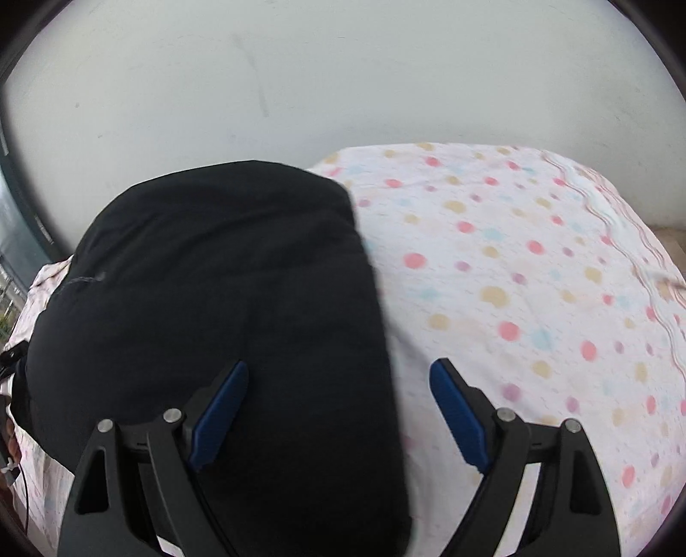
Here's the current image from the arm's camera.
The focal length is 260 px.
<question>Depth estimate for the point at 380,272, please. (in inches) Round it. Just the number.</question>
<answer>11</answer>
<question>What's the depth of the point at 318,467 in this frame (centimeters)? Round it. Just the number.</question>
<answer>9</answer>
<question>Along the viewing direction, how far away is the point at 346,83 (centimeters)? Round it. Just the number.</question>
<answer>40</answer>
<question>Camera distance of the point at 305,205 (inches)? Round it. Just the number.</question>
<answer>7</answer>
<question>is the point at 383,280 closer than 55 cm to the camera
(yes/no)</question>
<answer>Yes</answer>
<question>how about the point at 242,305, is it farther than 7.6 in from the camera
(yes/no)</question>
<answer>No</answer>
